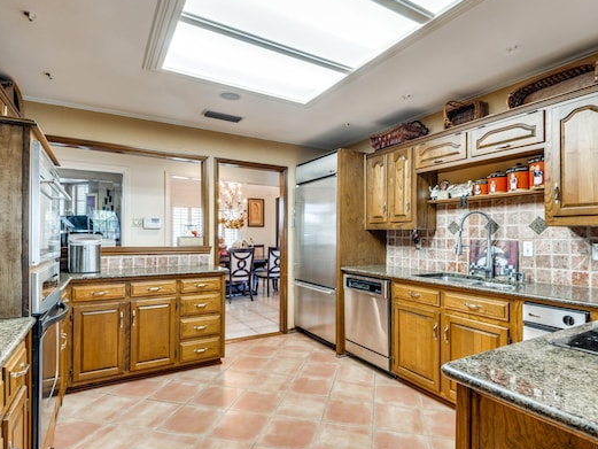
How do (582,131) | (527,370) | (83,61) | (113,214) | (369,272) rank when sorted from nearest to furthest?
(527,370) → (582,131) → (83,61) → (369,272) → (113,214)

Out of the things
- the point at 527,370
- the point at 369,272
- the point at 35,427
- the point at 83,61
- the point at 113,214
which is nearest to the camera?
the point at 527,370

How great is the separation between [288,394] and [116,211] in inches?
114

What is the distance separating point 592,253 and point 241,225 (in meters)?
6.45

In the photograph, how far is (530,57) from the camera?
2285mm

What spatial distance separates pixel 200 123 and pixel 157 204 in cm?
132

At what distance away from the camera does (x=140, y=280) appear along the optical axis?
295 cm

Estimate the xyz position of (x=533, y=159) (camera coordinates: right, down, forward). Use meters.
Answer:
(1.63, -0.46, 2.46)

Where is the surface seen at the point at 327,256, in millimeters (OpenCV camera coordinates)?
(304, 339, 3734)

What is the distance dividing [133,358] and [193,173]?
2.21 meters

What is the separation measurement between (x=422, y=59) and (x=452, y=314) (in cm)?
172

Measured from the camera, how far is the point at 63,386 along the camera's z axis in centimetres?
252

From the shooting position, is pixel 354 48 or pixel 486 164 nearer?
pixel 354 48

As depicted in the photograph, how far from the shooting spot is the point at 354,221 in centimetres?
364

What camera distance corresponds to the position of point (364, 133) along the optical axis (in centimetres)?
402

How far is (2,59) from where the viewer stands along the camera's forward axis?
7.73 ft

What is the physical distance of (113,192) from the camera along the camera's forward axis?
421 centimetres

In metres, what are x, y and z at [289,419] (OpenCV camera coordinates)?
(-0.06, 1.28, 2.32)

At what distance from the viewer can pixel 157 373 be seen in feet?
9.93

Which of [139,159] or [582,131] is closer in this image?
[582,131]

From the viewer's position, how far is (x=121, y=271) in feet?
10.5

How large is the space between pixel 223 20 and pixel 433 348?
2.54 metres

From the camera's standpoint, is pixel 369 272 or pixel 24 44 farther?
pixel 369 272
